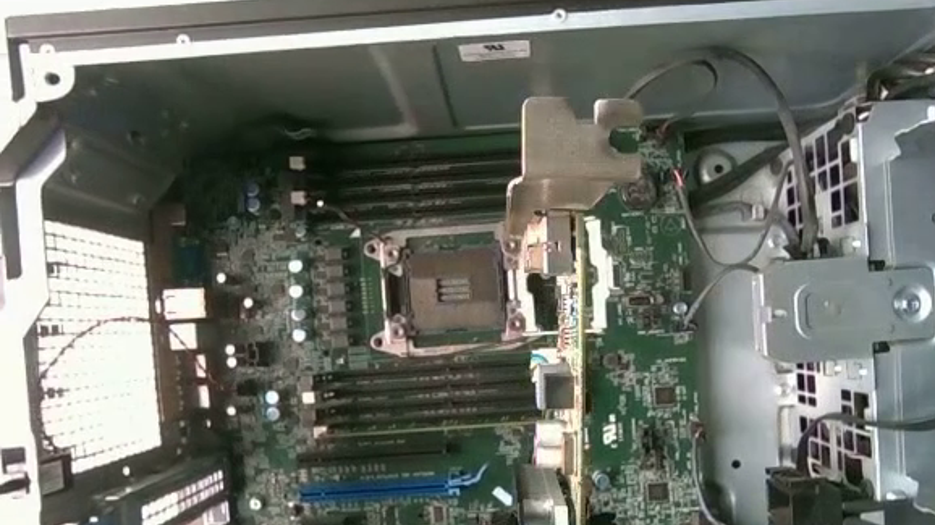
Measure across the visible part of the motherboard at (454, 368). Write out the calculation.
Real size ≈ 29.1 cm
Edges: (207, 392), (693, 346)
Size in pixels = sqrt((693 - 207)^2 + (392 - 346)^2) = 488 px
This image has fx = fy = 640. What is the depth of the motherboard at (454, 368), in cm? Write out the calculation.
Distance = focal length * real size / size in pixels = 640 * 29.1 / 488 = 38.2 cm
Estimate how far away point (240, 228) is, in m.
0.382
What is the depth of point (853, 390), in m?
0.326
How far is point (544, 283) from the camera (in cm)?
37.4
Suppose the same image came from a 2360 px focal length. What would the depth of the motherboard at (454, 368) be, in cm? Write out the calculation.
Distance = focal length * real size / size in pixels = 2360 * 29.1 / 488 = 140.7 cm
